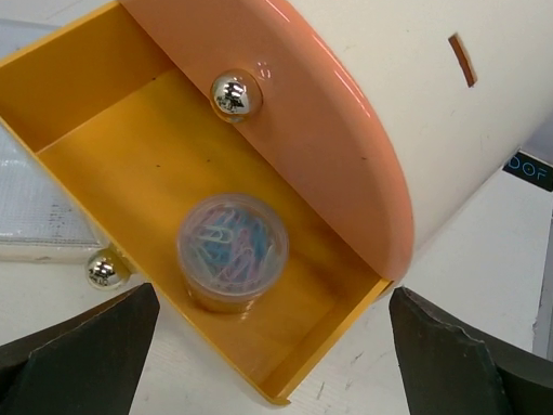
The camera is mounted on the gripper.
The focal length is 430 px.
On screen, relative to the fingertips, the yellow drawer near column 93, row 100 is higher.
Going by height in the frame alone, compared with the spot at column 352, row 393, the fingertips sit higher.
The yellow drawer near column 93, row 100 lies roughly 0.209m from the fingertips.
